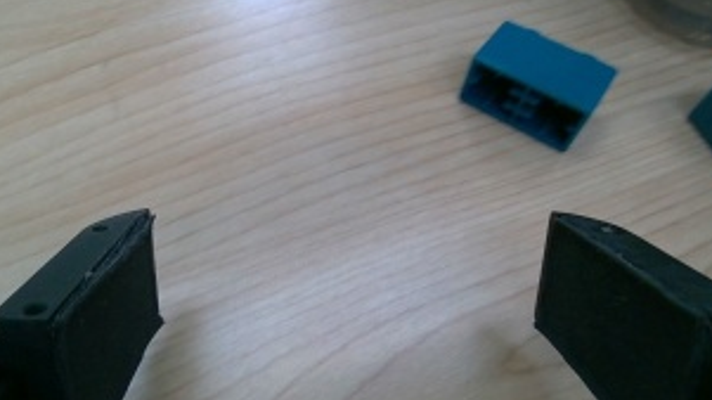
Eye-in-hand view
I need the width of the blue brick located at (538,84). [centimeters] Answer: Best guess: 3.0 cm.
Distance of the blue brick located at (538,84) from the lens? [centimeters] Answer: The blue brick located at (538,84) sits about 12.5 cm away.
